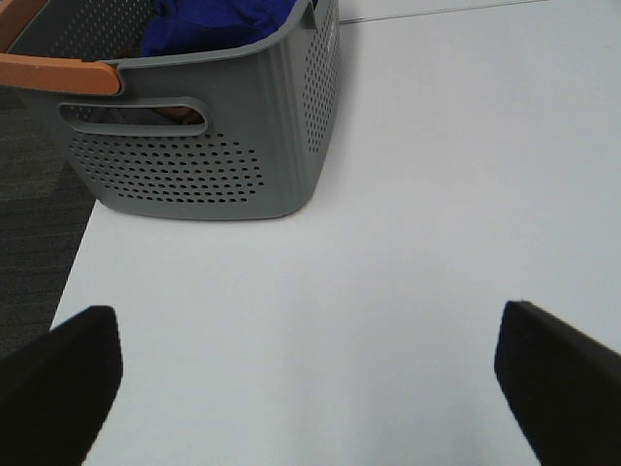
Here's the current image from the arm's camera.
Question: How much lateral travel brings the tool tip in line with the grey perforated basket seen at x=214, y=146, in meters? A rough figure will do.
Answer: left: 0.07 m

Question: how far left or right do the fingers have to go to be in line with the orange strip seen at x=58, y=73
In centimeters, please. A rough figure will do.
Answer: left: 17 cm

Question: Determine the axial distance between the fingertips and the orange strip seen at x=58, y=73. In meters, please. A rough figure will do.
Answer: 0.25 m

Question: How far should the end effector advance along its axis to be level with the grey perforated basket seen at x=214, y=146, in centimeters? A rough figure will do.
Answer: 28 cm

